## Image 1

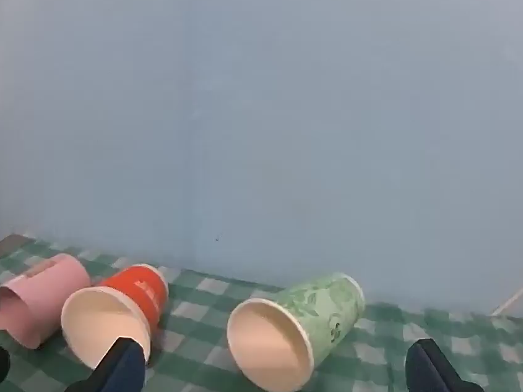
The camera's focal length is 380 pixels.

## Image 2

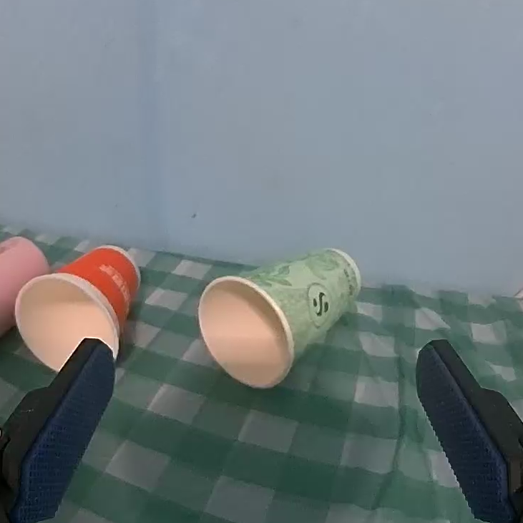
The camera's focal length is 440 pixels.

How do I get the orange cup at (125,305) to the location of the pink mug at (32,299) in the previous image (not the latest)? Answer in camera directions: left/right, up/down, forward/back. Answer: 98 mm to the left / 1 mm up / 8 mm back.
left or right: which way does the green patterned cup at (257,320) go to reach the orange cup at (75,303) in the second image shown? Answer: Left.
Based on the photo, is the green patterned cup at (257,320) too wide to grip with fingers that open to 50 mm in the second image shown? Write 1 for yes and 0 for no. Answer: 1
